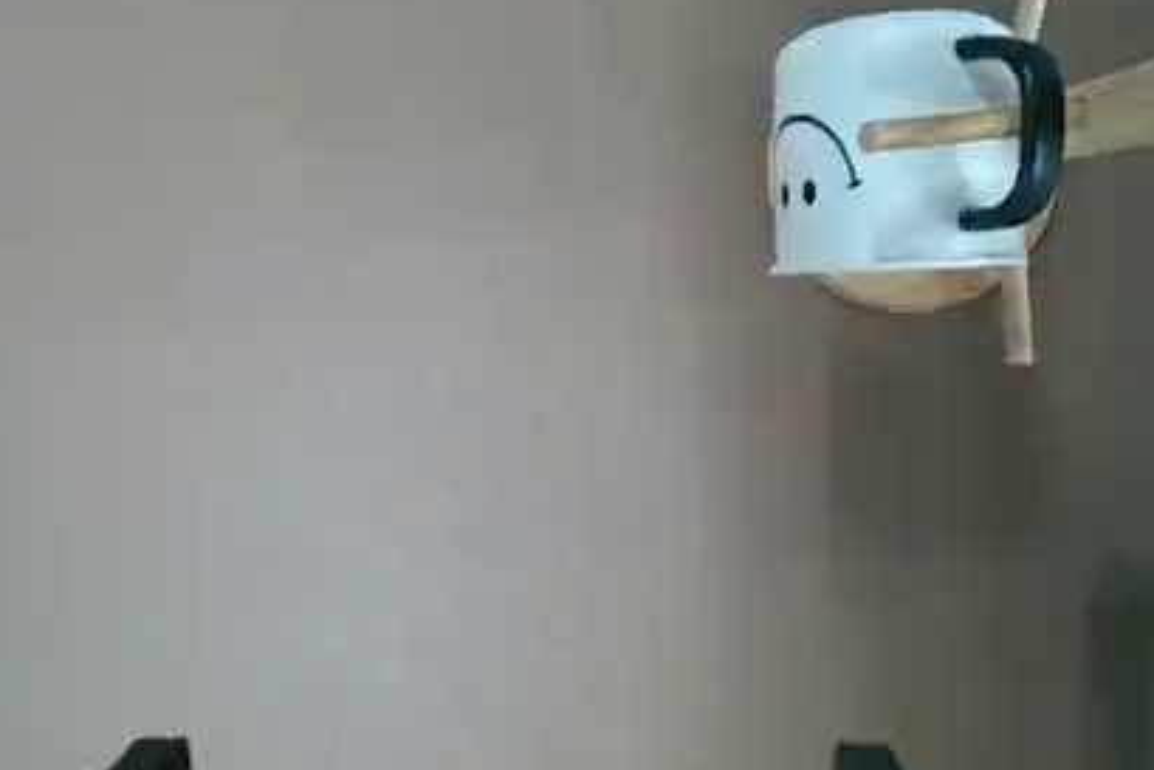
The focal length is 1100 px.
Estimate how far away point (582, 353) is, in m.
0.585
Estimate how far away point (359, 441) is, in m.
0.591
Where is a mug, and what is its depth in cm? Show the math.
Location: (940, 207)
Opposite edges: (774, 142), (1059, 142)
Apparent size = 1059 − 774 = 285 px
Physical size ≈ 9.3 cm
Distance from the camera = focal length × physical size / apparent size = 1100 × 9.3 / 285 = 35.9 cm
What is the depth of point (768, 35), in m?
0.561
